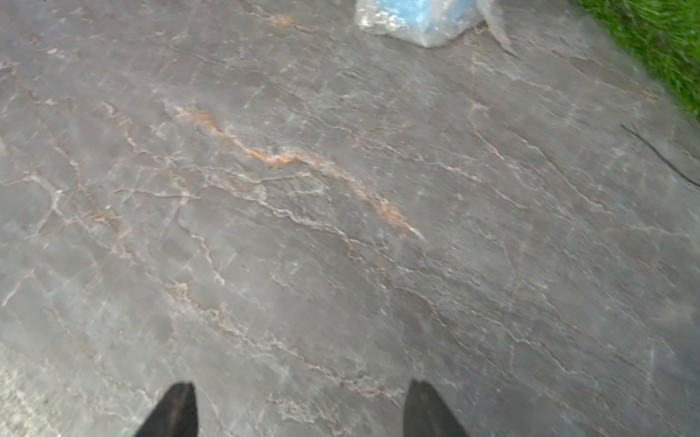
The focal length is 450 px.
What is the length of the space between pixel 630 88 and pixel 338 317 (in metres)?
0.265

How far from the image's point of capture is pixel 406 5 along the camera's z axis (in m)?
0.321

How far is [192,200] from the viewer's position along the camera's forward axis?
278 millimetres

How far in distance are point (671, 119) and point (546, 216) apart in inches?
4.93

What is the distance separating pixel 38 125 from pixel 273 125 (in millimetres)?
161

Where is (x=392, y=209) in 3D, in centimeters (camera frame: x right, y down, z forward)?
(2.5, -0.7, 29.3)

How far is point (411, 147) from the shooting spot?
311mm

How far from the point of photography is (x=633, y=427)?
10.56 inches

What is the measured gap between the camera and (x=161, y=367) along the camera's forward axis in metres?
0.245

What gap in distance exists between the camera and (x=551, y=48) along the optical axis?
355 mm

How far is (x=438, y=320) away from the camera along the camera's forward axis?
27.4 cm

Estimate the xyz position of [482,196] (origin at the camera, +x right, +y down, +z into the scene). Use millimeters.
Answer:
(83, -16, 305)

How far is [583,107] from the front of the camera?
1.108 ft

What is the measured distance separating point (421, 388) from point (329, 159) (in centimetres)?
21.5

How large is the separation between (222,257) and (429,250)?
4.90 inches

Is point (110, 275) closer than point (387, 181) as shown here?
Yes

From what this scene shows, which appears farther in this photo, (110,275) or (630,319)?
(630,319)

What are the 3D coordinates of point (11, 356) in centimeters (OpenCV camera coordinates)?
(-18.3, 6.9, 23.6)

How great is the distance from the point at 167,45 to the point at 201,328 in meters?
0.196

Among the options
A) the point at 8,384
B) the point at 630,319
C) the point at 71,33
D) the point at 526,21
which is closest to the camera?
the point at 8,384

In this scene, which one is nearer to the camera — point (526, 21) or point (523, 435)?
point (523, 435)

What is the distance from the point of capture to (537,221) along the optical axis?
30.2 cm

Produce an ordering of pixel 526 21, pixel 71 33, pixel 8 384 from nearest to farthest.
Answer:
pixel 8 384 < pixel 71 33 < pixel 526 21
